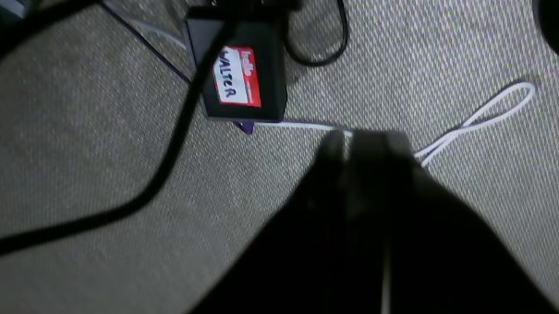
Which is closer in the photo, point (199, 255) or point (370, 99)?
point (370, 99)

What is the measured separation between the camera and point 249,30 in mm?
568

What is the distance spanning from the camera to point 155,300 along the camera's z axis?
1.140m

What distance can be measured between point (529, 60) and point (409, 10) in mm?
174

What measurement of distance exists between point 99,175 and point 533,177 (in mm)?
699

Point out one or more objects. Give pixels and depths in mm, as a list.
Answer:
- labelled black box (241,79): 604 mm

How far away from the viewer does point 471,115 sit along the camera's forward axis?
0.699 metres

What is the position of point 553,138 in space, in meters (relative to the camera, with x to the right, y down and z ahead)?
(0.409, -0.030, 0.706)

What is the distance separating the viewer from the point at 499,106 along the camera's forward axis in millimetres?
683

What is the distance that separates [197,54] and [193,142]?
22.6 centimetres

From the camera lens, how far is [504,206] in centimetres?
81.3

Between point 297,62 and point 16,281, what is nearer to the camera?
point 297,62

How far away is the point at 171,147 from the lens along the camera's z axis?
81.5cm

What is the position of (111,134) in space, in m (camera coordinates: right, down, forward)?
(-0.241, -0.029, 0.815)

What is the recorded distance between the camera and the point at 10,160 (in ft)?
2.889

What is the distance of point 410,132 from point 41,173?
1.939ft

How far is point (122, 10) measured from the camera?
0.675 meters
